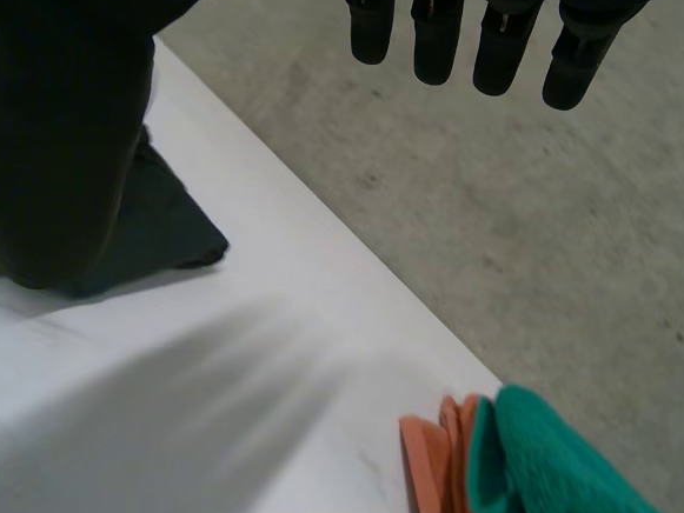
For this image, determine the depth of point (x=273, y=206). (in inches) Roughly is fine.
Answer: 21 inches from the camera.
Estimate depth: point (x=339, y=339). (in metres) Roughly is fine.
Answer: Roughly 0.40 metres from the viewpoint.
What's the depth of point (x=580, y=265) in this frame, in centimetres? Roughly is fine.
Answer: It's roughly 60 centimetres from the lens.
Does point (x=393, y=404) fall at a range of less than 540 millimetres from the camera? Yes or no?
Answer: yes
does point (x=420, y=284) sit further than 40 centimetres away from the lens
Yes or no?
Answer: yes
